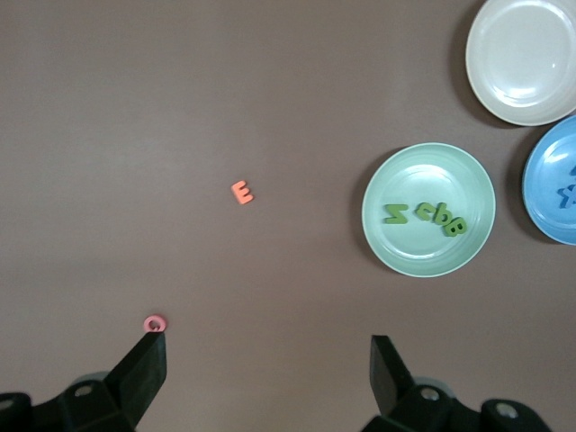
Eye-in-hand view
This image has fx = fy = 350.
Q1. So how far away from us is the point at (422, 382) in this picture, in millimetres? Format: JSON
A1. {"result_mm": 112}

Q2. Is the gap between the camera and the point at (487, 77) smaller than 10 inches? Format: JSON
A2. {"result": false}

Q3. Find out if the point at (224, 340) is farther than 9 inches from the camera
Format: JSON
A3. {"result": true}

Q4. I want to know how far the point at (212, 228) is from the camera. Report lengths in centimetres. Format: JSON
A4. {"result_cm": 52.8}

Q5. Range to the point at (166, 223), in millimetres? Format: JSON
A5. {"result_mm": 525}

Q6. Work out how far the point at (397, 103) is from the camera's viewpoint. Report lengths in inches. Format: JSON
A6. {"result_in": 20.0}

